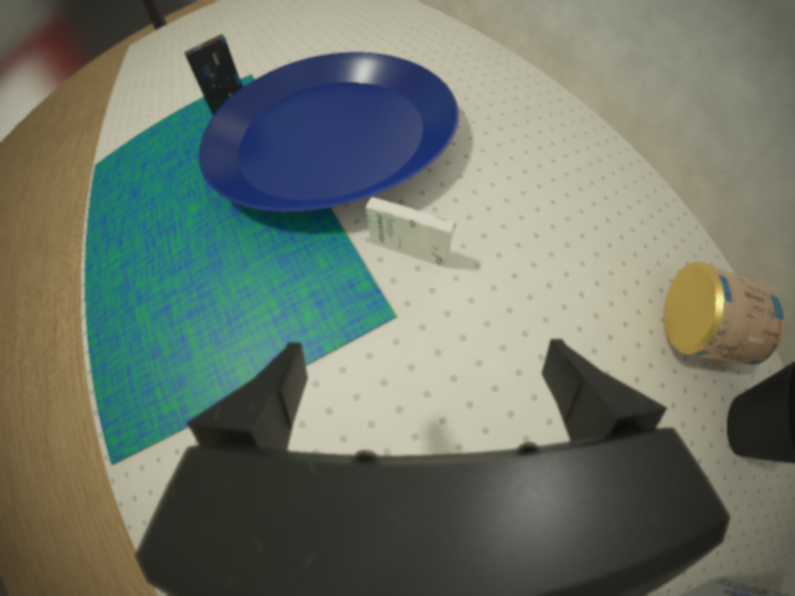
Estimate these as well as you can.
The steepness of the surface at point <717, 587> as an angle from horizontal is 90°.
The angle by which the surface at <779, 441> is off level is 81°.
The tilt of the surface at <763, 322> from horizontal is 25°.
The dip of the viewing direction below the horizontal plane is 67°.
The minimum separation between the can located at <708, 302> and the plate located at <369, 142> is 22.4 centimeters.
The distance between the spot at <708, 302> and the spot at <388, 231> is 24.6 centimeters.
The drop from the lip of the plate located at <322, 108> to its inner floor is 2.7 centimeters.
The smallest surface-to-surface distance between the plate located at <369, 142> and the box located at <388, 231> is 1.1 centimeters.
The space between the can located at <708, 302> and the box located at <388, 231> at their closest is 19.6 centimeters.
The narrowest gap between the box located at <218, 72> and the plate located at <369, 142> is 1.0 centimeters.
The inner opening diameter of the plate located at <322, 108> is 25.4 centimeters.
